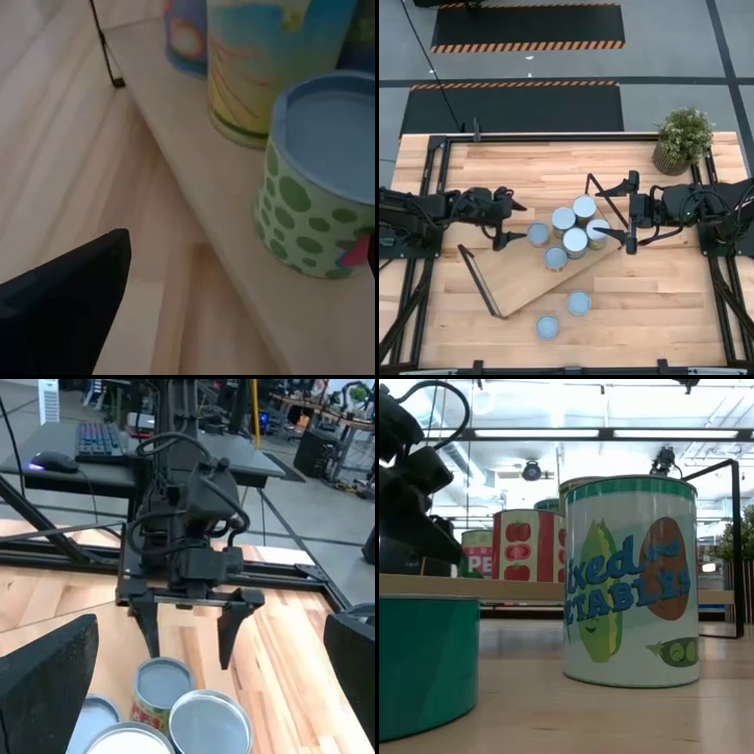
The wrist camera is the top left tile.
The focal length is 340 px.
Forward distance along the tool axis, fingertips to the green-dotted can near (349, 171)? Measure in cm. 0.9
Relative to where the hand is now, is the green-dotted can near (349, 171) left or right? right
